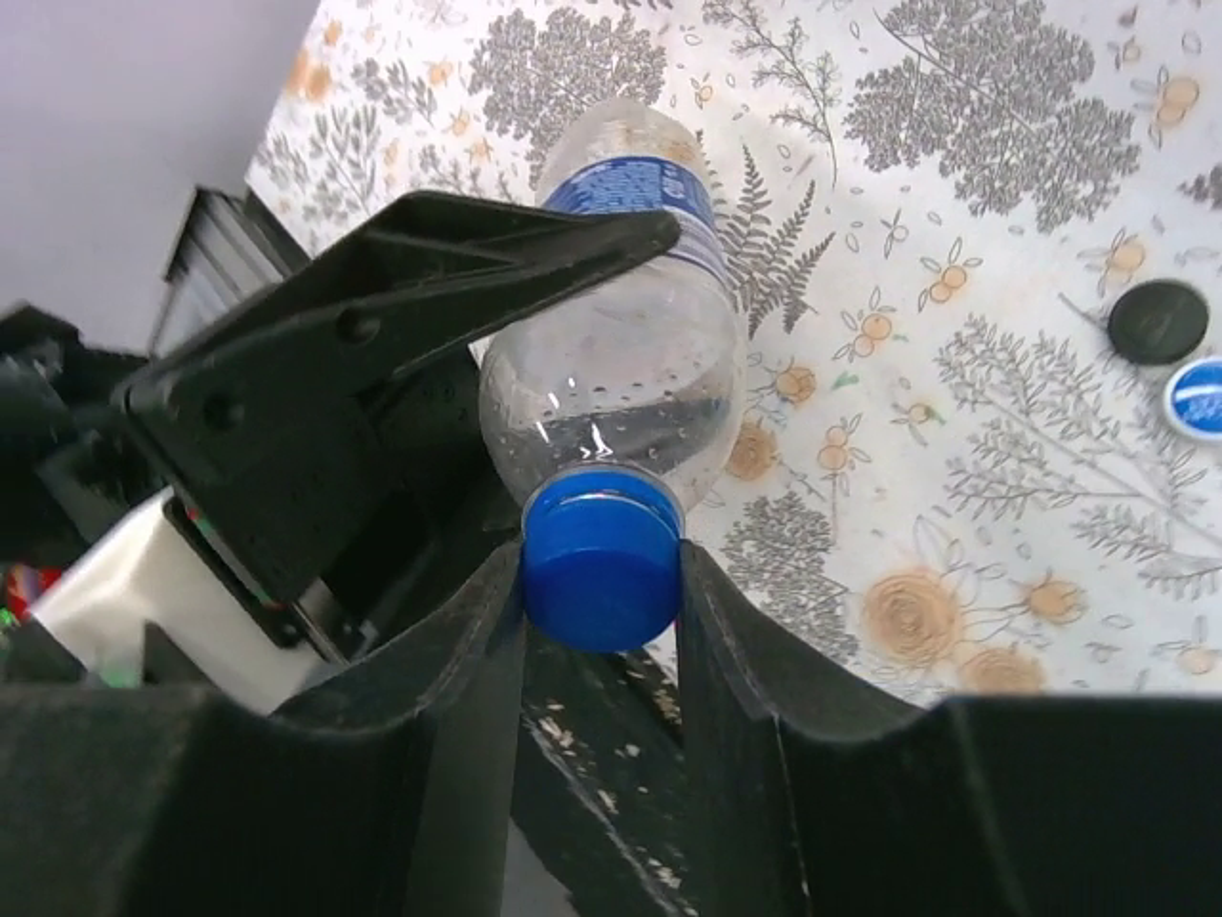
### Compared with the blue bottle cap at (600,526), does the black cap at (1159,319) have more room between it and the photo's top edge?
no

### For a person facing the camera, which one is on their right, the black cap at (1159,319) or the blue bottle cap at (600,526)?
the blue bottle cap

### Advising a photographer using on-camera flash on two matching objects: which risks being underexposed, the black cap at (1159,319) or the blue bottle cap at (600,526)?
the black cap

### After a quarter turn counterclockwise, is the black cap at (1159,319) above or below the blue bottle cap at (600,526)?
above

